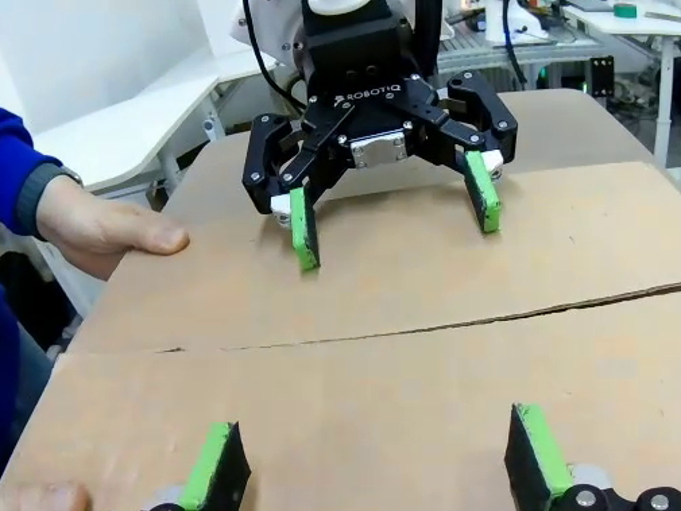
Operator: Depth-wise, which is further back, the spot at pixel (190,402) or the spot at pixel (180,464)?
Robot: the spot at pixel (190,402)
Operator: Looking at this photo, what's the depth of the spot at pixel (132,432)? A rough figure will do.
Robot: around 17 cm
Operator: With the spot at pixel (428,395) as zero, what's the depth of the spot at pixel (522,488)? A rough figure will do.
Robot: around -5 cm
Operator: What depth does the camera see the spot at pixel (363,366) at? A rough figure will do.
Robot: around 18 cm
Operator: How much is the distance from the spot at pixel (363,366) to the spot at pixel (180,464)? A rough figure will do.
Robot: around 8 cm
